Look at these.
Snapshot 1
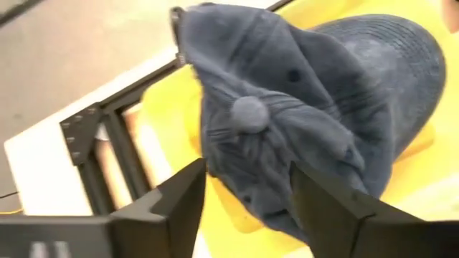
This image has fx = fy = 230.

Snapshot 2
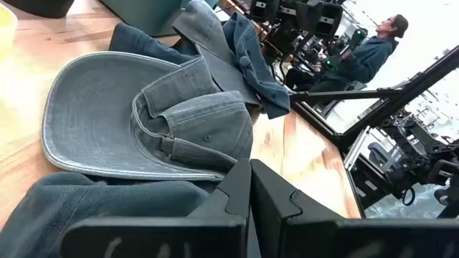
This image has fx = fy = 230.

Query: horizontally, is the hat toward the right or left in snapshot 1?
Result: right
